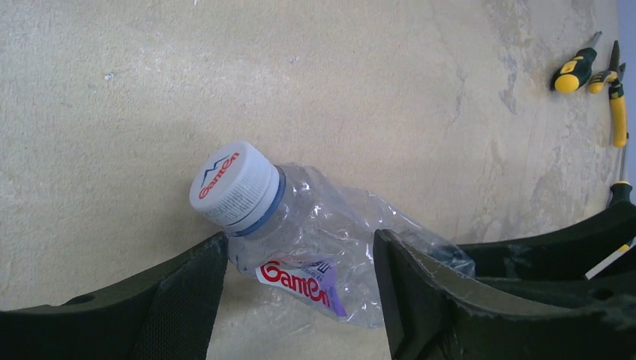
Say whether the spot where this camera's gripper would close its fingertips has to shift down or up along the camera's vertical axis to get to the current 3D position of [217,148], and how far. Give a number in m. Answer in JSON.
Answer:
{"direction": "up", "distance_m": 0.041}

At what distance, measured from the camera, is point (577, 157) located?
1.280ft

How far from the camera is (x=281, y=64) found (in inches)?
6.84

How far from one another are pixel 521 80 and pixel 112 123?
35.4 centimetres

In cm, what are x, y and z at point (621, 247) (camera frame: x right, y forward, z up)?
(17.7, 18.9, -3.8)

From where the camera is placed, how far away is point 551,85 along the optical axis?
360 mm

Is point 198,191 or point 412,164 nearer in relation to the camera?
point 198,191

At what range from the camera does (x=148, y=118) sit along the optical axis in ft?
0.451

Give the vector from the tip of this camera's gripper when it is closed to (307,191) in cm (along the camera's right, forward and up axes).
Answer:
(0.0, 0.5, 2.0)

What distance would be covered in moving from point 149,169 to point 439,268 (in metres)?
0.120

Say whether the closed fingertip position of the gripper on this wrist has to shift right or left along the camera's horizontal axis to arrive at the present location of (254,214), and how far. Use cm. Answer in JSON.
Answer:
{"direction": "left", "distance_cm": 1.9}

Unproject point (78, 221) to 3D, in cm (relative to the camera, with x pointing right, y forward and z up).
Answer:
(-9.4, 12.2, -1.5)

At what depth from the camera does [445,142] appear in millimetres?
249

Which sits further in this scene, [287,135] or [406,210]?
[406,210]

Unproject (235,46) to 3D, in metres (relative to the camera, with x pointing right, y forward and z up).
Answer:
(-0.044, 0.160, 0.068)

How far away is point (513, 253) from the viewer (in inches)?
8.02

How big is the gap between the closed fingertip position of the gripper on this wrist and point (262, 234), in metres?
0.021

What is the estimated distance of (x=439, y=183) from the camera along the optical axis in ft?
0.798

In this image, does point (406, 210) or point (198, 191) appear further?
point (406, 210)

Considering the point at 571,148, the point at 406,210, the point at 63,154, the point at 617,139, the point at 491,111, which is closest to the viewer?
the point at 63,154

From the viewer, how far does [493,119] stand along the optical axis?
28.9cm

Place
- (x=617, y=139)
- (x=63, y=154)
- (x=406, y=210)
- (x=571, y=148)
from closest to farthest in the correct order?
(x=63, y=154) → (x=406, y=210) → (x=571, y=148) → (x=617, y=139)

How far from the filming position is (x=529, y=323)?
4.5cm

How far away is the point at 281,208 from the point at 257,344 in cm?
7.5

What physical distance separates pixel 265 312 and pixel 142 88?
0.391 feet

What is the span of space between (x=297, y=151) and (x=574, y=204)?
1.236ft

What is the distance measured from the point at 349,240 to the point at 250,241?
5.1 centimetres
